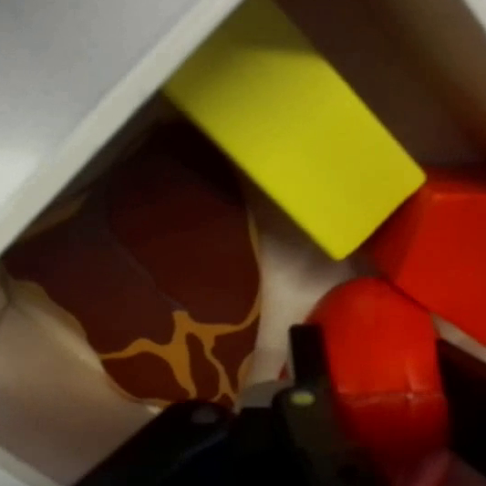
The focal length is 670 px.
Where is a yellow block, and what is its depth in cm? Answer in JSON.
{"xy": [257, 87], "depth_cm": 14.0}
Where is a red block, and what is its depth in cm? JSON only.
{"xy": [456, 246], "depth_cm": 15.9}
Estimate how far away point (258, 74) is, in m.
0.139
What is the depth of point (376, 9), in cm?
16.9
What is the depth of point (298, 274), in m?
0.192
